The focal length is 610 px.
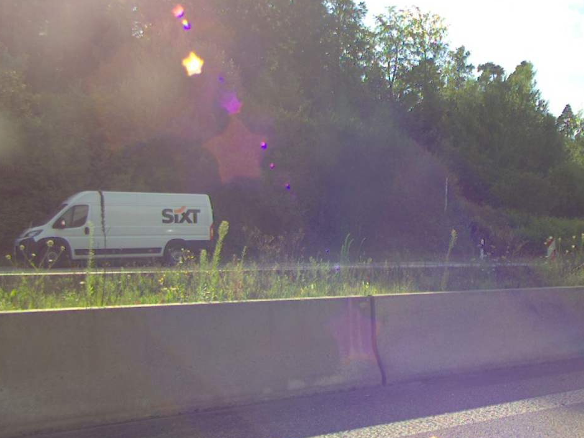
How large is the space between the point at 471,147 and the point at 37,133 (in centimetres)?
4483

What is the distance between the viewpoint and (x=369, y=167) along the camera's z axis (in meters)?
34.2

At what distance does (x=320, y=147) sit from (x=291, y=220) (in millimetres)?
5027

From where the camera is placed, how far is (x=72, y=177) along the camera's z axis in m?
25.2

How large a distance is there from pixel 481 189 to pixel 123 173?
120 feet

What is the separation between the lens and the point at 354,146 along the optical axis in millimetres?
33322

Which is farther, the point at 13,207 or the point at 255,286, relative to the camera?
the point at 13,207

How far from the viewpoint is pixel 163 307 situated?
5139 millimetres

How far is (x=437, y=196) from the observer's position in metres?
36.2

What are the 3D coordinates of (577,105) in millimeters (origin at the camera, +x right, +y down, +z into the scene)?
(33541, -12845, 70778)

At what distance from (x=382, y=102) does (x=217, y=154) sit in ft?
105

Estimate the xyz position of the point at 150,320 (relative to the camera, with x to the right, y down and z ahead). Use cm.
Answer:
(-115, 80, 504)

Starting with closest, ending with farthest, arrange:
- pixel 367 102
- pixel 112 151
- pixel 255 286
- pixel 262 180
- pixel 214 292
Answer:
1. pixel 214 292
2. pixel 255 286
3. pixel 112 151
4. pixel 262 180
5. pixel 367 102

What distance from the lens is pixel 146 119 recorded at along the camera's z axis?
26.5 m

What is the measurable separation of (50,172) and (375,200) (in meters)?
17.6

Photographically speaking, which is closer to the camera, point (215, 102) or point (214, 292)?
point (214, 292)

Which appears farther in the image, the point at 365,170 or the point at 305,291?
the point at 365,170

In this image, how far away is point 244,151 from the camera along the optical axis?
29.4 metres

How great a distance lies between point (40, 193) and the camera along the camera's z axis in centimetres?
2401

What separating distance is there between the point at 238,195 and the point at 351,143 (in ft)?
24.2

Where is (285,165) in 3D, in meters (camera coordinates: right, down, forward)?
(-0.30, -2.61, 31.25)

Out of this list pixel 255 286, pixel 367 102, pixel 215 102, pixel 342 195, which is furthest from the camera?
pixel 367 102

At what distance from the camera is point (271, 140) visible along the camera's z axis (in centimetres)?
3164
